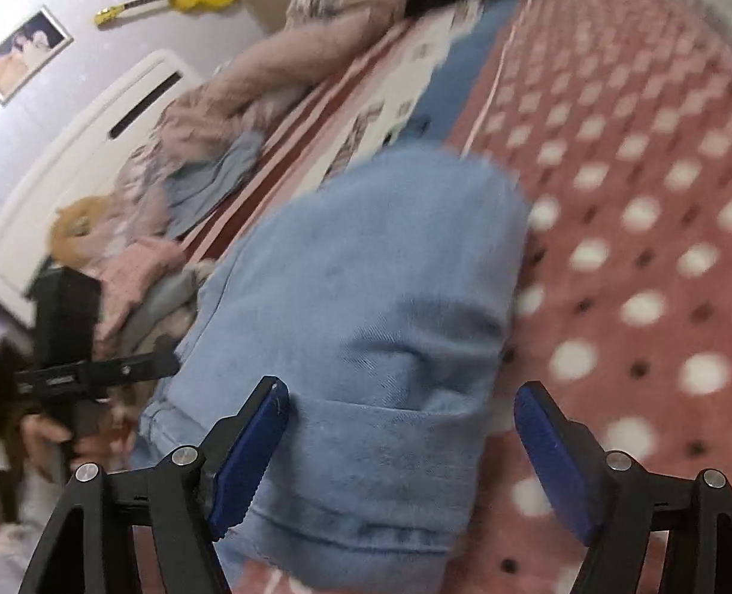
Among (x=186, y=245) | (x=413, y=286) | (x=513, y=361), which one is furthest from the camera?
(x=186, y=245)

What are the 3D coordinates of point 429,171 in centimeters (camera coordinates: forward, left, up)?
(16.9, -3.0, 6.0)

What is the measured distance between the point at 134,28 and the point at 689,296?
95.78 inches

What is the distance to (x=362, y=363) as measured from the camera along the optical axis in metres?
0.125

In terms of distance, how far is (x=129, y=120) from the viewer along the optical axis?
137.1cm

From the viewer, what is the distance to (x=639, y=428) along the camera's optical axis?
0.107 meters

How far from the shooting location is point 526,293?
177 mm

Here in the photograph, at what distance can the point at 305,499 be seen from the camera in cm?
10.9

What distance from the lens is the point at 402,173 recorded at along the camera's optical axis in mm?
174

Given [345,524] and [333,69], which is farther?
[333,69]

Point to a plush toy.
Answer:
(76,234)

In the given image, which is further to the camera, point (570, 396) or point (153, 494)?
point (570, 396)

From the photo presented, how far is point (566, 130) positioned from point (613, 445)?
224 mm

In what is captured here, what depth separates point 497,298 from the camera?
0.133 metres

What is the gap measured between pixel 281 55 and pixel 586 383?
3.261 ft

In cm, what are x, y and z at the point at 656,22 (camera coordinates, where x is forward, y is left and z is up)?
(24.2, -34.2, 33.3)

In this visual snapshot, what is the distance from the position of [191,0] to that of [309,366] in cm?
250.2

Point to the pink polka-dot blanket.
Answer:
[675, 299]

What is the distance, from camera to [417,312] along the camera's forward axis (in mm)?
126
